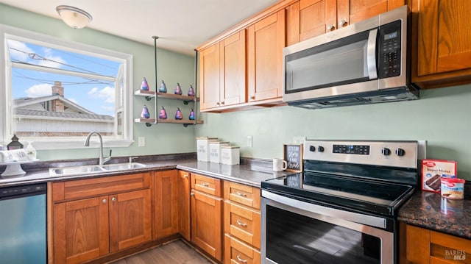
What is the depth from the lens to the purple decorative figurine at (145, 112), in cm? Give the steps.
Opposite edges: (145, 105), (145, 118)
Physical size across the view ≈ 16.4 cm
Size in the image = 118 − 105 = 13 px
Focal length ≈ 230 px
Depth = focal length × physical size / size in the image = 230 × 16.4 / 13 = 290.2 cm
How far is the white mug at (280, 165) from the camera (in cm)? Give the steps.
Opposite edges: (272, 164), (287, 164)
Physical size across the view ≈ 13.7 cm
Size in the image = 287 − 272 = 15 px
Depth = focal length × physical size / size in the image = 230 × 13.7 / 15 = 210.1 cm
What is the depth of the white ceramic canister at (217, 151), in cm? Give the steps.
Opposite edges: (219, 141), (219, 163)
Physical size across the view ≈ 26.5 cm
Size in the image = 163 − 141 = 22 px
Depth = focal length × physical size / size in the image = 230 × 26.5 / 22 = 277.0 cm
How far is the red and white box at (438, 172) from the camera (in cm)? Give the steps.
Opposite edges: (420, 175), (456, 175)
Physical size across the view ≈ 20.8 cm
Size in the image = 456 − 420 = 36 px
Depth = focal length × physical size / size in the image = 230 × 20.8 / 36 = 132.9 cm
